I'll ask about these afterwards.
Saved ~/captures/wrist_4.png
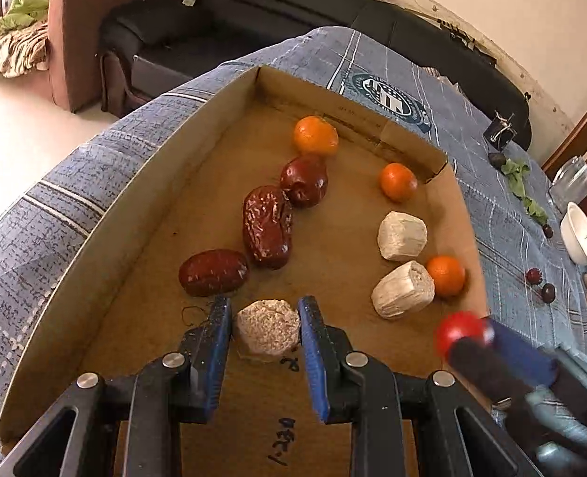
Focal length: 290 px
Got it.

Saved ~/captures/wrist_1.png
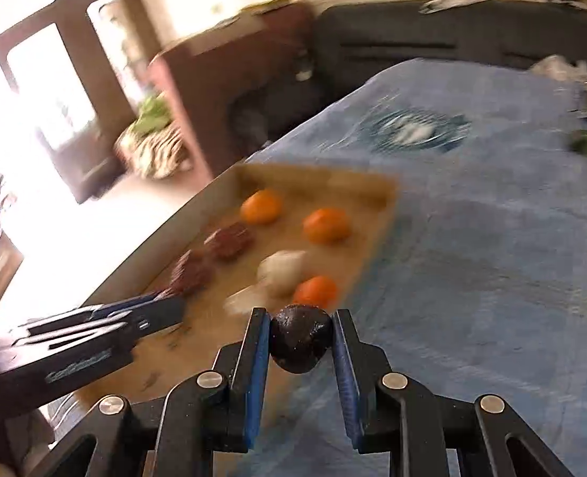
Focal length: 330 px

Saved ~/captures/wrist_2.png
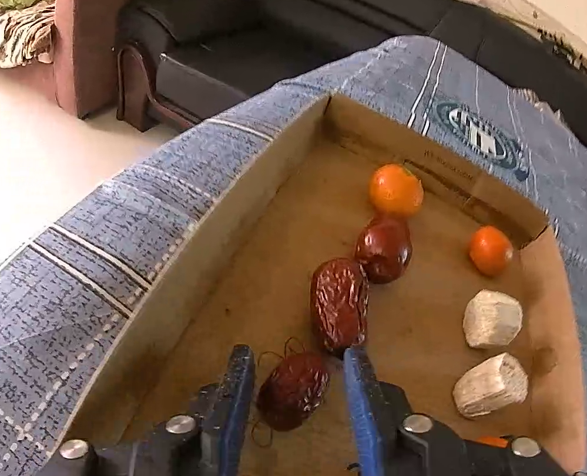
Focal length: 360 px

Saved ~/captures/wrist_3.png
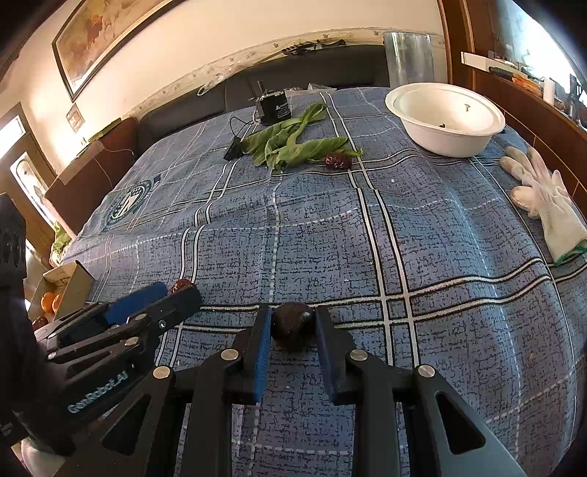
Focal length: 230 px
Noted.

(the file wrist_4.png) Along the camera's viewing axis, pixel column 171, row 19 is 93 centimetres out.
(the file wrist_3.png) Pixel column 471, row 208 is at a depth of 14 centimetres.
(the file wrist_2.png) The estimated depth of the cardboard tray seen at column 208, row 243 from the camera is 14 centimetres.
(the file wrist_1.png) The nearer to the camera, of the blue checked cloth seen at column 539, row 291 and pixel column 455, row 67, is the blue checked cloth seen at column 539, row 291.
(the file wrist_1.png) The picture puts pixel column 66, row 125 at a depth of 243 centimetres.
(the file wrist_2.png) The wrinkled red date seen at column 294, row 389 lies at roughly 12 centimetres from the camera.
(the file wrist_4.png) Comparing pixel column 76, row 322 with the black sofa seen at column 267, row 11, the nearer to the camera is pixel column 76, row 322.
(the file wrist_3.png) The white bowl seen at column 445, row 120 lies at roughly 21 centimetres from the camera.
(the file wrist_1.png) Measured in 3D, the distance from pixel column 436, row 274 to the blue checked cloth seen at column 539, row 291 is 9 centimetres.
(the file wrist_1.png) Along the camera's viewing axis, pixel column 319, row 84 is 151 centimetres out.
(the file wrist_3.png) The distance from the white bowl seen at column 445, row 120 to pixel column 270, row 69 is 109 centimetres.
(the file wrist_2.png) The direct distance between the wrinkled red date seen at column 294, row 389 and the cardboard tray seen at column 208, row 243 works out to 7 centimetres.
